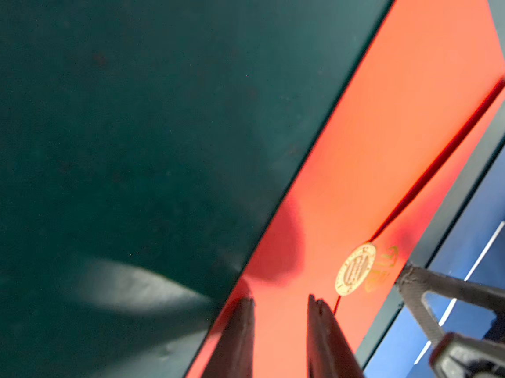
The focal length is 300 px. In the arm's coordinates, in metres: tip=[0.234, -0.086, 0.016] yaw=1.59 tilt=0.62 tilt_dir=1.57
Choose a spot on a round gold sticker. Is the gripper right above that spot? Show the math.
Round gold sticker: at (354, 270)
Where the gripper would land: (272, 298)
Error right in the image: about 0.042 m
Error up in the image: about -0.015 m (measured parallel to the ground, though from here the point appears above the landing spot)
Image right, in the arm's axes = (cos(yaw), sin(yaw)) = (cos(1.59), sin(1.59)) = (-0.019, 1.000)
Image up, in the arm's axes = (-sin(yaw), cos(yaw)) = (-1.000, -0.019)
Move = error right * image right + error up * image up = 0.042 * (-0.019, 1.000) + (-0.015) * (-1.000, -0.019) = (0.014, 0.042) m
Goal = tip + move = (0.234, -0.086) + (0.014, 0.042) = (0.248, -0.044) m
Distance to move = sqrt(0.014^2 + 0.042^2) = 0.044 m
Lined up (within 0.02 m)? 0.044 >= 0.02, so no
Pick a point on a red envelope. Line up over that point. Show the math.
Red envelope: at (427, 89)
Where the gripper would land: (272, 298)
Error right in the image: about 0.071 m
Error up in the image: about 0.056 m
Image right, in the arm's axes = (cos(yaw), sin(yaw)) = (cos(1.59), sin(1.59)) = (-0.019, 1.000)
Image up, in the arm's axes = (-sin(yaw), cos(yaw)) = (-1.000, -0.019)
Move = error right * image right + error up * image up = 0.071 * (-0.019, 1.000) + 0.056 * (-1.000, -0.019) = (-0.057, 0.070) m
Goal = tip + move = (0.234, -0.086) + (-0.057, 0.070) = (0.177, -0.016) m
Distance to move = sqrt((-0.057)^2 + 0.070^2) = 0.090 m
Lined up before the move (within 0.02 m)? 0.090 >= 0.02, so no
